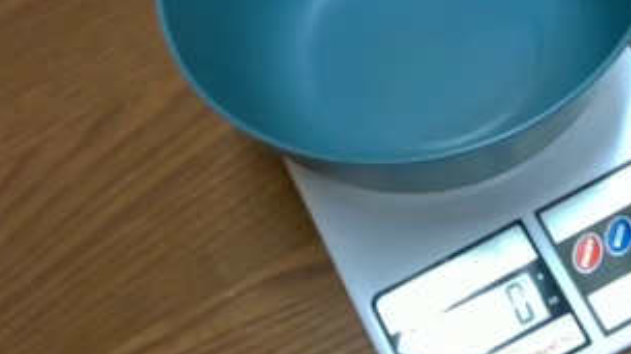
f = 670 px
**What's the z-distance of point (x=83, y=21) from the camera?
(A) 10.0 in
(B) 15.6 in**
B

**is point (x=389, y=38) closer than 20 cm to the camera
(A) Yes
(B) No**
B

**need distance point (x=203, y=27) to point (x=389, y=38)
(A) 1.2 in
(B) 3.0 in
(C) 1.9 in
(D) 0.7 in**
B

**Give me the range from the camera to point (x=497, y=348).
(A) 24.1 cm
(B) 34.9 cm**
A

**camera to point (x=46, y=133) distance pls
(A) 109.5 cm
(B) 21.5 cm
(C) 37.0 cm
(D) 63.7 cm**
C

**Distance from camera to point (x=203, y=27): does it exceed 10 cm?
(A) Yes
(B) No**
A

